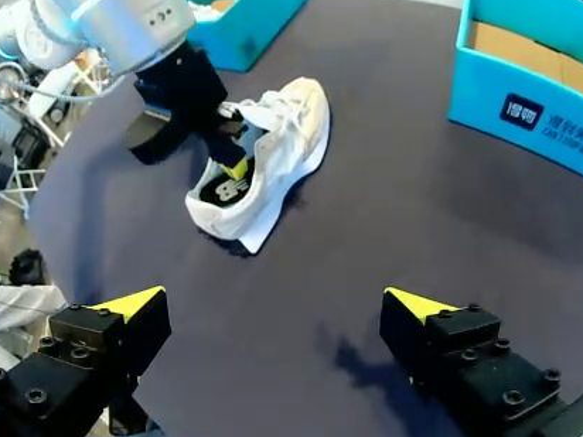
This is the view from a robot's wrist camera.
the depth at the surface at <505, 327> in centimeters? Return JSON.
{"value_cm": 28.2}
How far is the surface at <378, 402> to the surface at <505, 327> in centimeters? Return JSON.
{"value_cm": 18.0}
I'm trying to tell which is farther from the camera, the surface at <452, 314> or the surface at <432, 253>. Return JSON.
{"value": "surface at <432, 253>"}
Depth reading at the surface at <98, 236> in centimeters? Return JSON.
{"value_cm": 54.0}
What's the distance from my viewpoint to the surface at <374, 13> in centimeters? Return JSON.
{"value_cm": 52.2}
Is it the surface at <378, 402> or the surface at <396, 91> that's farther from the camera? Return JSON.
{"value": "surface at <396, 91>"}
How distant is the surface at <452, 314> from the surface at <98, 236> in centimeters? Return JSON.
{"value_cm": 65.0}
